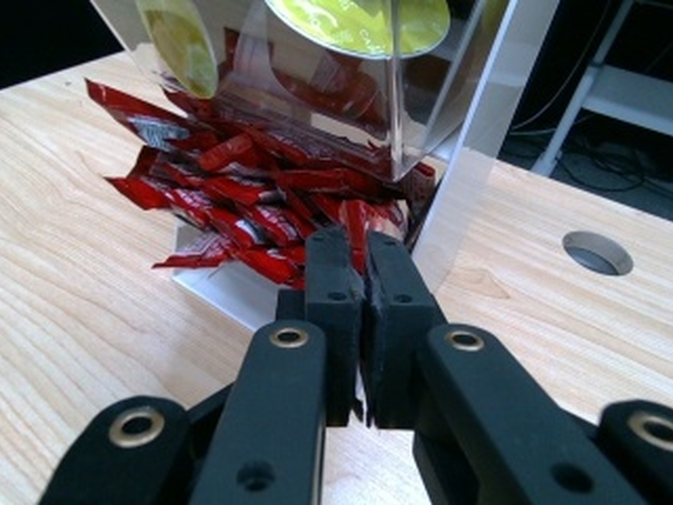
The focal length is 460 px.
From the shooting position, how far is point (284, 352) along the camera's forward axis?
0.227 feet

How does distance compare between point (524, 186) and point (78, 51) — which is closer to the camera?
point (524, 186)

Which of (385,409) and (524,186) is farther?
(524,186)

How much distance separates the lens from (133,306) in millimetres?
262

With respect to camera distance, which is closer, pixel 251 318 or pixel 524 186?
pixel 251 318

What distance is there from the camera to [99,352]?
0.777 feet

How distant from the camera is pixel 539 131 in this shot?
177.7 cm

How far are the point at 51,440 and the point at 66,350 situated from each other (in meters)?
0.050

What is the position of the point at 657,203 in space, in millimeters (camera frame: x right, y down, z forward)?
(1129, -175, 1663)

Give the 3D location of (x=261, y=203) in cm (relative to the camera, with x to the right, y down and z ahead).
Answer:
(-3.1, -2.0, 18.6)

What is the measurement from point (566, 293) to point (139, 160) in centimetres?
27.5

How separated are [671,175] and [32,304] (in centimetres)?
216.6

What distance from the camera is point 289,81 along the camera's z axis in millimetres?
143

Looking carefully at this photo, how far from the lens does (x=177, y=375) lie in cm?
23.3

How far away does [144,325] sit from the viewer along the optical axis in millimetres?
254

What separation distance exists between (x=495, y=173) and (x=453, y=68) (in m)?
0.281

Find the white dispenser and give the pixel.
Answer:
(482, 127)

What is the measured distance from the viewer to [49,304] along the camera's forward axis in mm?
256
